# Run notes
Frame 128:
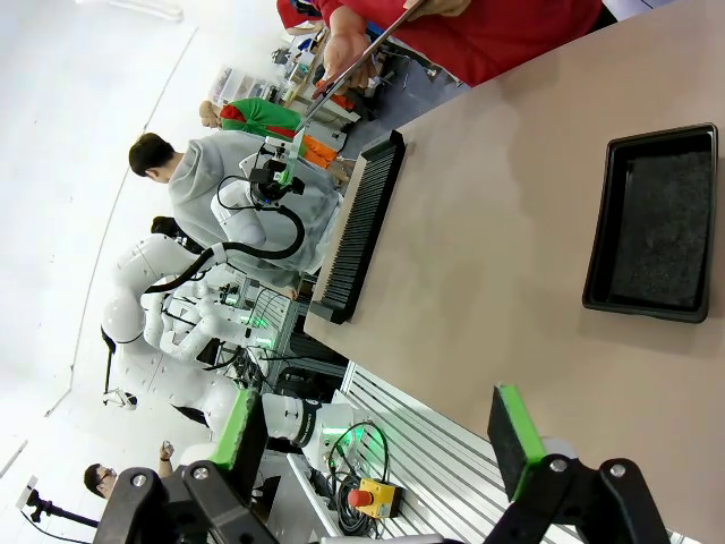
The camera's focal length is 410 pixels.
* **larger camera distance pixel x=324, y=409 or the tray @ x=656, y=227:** pixel x=324, y=409
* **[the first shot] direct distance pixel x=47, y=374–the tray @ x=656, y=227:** 603.1 centimetres
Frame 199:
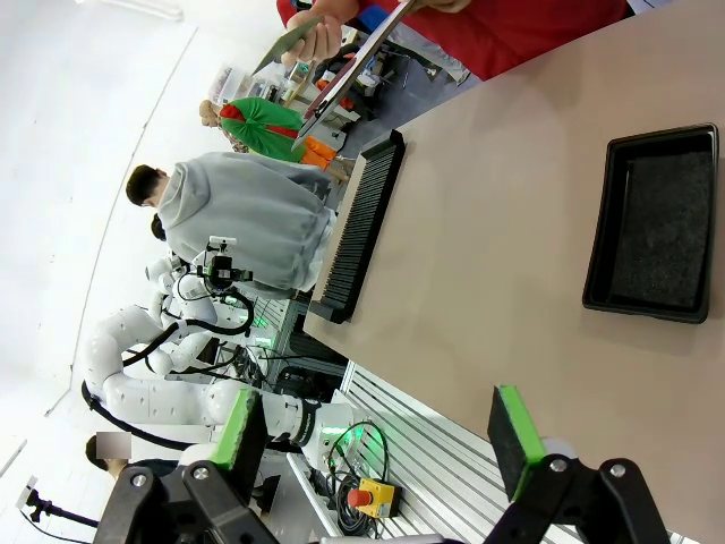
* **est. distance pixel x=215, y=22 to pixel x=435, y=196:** 522.9 centimetres
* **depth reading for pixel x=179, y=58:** 440.5 centimetres
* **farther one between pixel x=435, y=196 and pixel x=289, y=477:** pixel x=289, y=477
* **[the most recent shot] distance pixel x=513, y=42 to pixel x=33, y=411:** 516.0 centimetres
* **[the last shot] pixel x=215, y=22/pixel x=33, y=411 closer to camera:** pixel x=33, y=411
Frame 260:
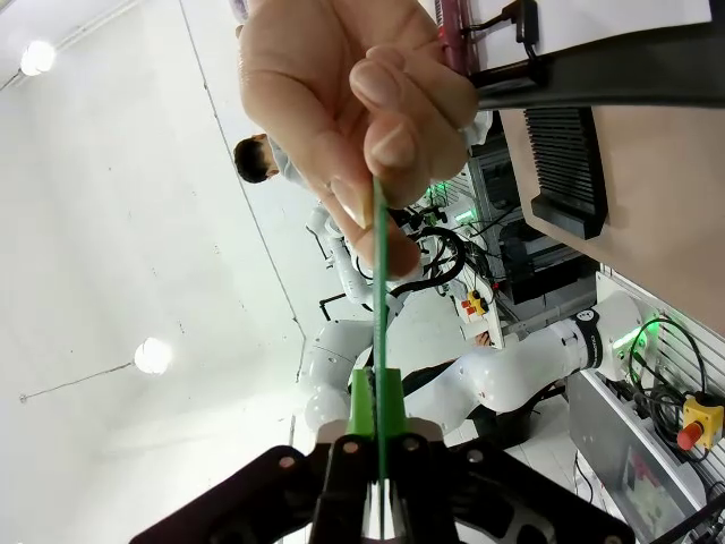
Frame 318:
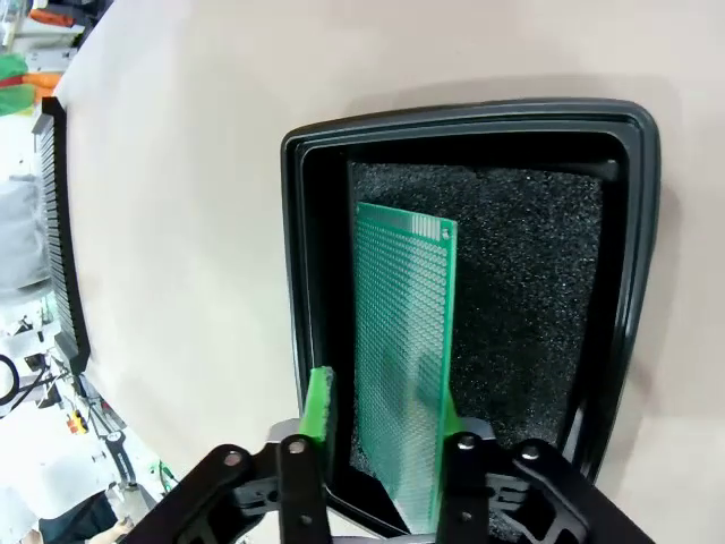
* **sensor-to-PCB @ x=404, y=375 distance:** 13.8 centimetres
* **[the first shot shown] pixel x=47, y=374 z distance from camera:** 413.6 centimetres
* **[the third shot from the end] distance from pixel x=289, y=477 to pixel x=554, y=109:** 121.9 centimetres
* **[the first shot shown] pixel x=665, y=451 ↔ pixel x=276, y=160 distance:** 87.9 centimetres
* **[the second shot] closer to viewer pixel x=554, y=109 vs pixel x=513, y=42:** pixel x=554, y=109
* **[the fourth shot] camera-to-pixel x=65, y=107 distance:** 51.5 centimetres
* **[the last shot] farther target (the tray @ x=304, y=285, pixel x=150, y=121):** pixel x=150, y=121
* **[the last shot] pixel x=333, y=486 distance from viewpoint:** 20.2 centimetres
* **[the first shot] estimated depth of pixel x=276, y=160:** 88.3 centimetres
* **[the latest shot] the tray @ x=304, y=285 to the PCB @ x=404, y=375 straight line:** 6.2 centimetres
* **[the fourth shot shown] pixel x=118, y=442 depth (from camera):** 75.8 centimetres
